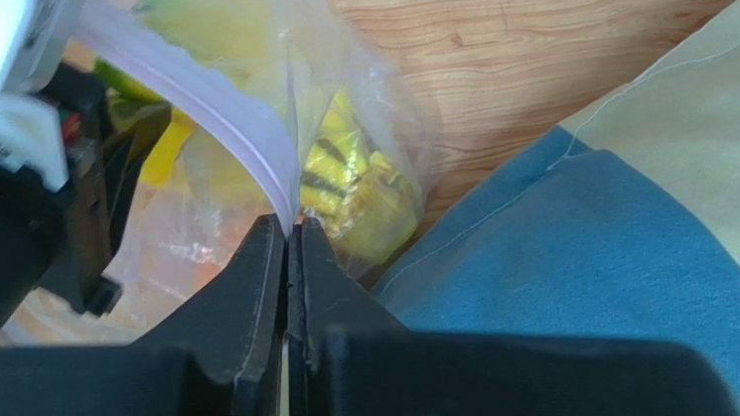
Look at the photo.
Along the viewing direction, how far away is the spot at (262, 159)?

14.2 cm

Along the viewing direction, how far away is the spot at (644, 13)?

37.7 cm

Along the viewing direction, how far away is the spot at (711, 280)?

24.1 cm

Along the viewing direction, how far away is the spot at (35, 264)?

17.3 cm

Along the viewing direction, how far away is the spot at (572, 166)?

30.3 cm

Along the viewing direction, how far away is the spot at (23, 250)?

16.9 cm

